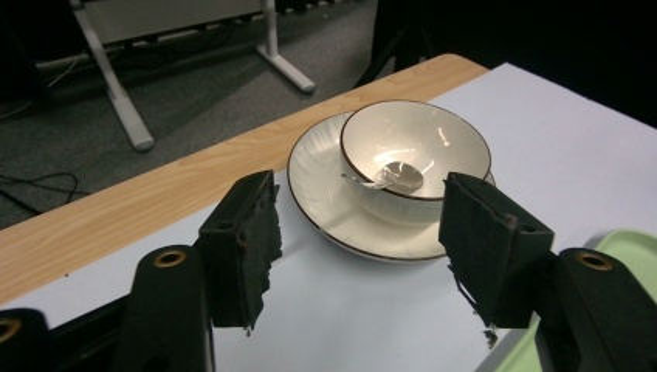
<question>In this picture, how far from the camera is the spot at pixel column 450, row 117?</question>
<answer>about 11.3 in</answer>
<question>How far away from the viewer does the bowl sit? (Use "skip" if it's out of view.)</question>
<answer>about 11.9 in</answer>
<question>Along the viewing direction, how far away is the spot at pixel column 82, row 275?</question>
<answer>about 9.8 in</answer>
